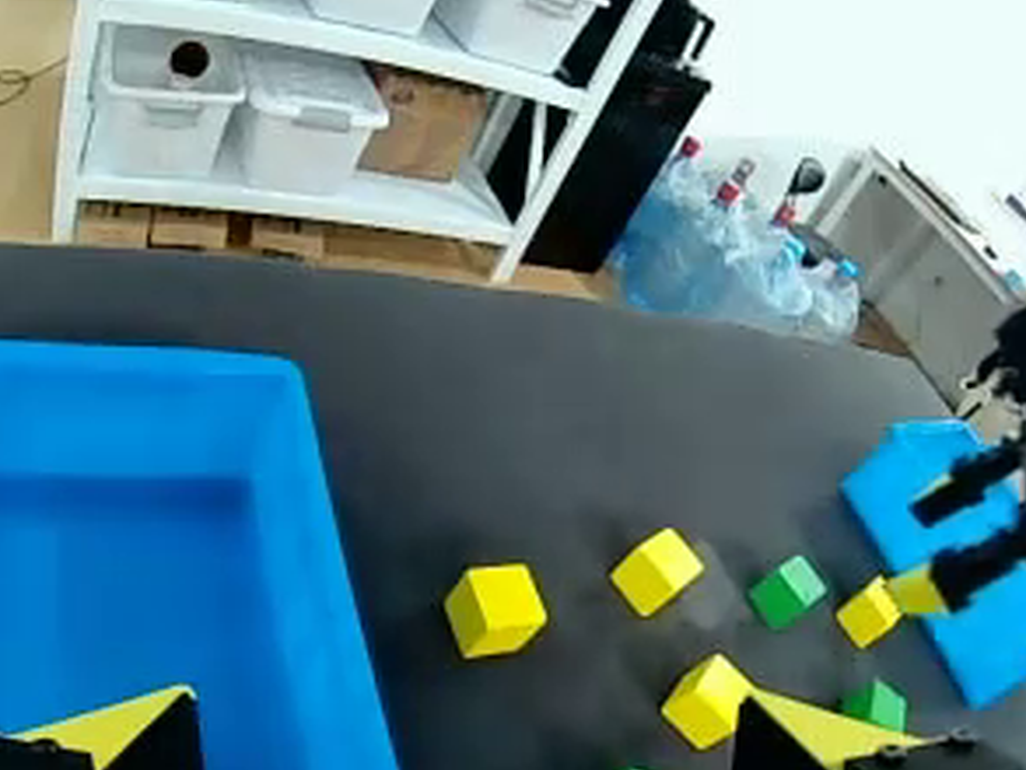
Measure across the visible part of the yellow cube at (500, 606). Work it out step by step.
Actual size ≈ 4.0 cm
Edges: (453, 624), (539, 592)
Size in pixels = √((539 − 453)² + (624 − 592)²) = 92 px
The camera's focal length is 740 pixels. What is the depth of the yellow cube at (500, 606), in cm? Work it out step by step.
Distance = focal length × actual size / size in pixels = 740 × 4.0 / 92 = 32.2 cm
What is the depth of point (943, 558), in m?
0.296
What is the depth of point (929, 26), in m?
2.193
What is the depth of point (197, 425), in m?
0.293
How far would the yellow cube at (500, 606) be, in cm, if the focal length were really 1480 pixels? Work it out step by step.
Distance = focal length × actual size / size in pixels = 1480 × 4.0 / 92 = 64.3 cm
